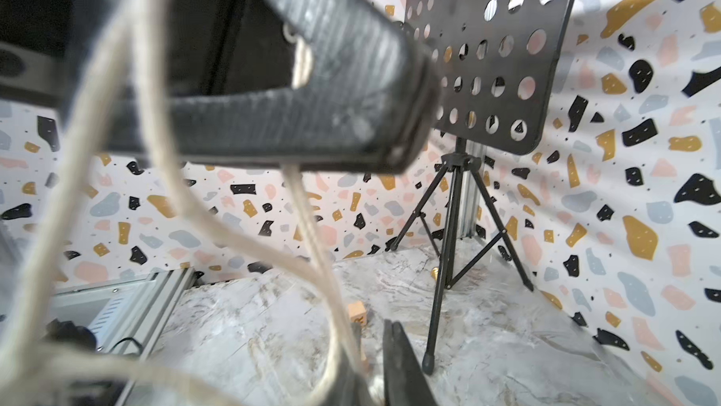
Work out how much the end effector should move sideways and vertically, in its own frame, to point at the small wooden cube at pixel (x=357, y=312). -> Left: 3.2 centimeters, down: 31.1 centimeters
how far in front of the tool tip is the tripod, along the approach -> 36.8 centimeters
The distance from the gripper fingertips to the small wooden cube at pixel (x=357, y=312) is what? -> 40.9 centimeters
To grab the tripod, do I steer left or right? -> Right
